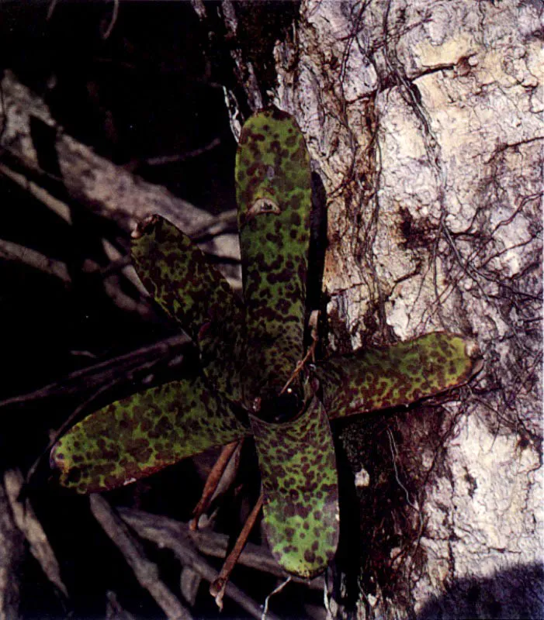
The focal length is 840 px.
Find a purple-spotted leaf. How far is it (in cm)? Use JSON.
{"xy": [273, 246], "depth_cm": 63.0}
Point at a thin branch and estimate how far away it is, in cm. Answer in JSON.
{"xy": [206, 543], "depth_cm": 85.7}
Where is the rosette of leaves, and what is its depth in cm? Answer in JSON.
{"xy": [257, 360], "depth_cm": 59.9}
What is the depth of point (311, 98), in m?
0.692
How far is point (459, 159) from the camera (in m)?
0.635
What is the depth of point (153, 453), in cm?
62.9
